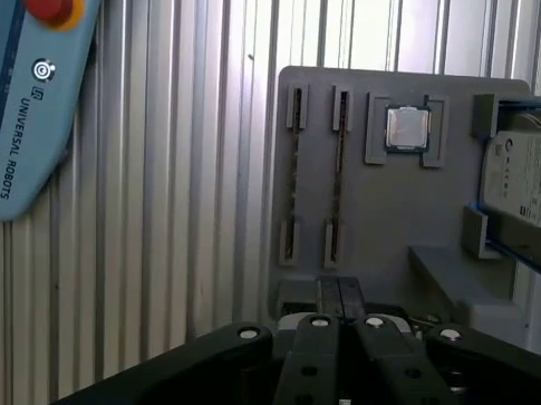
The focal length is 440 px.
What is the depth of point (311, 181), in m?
0.366
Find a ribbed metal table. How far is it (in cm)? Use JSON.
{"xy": [193, 160], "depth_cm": 36.9}
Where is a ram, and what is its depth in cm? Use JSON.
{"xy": [336, 174], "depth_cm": 36.3}
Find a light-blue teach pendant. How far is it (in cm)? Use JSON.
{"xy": [2, 47], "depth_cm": 32.7}
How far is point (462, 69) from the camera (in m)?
0.363
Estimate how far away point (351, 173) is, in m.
0.365
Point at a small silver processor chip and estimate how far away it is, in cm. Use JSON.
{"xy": [404, 128], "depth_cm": 35.1}
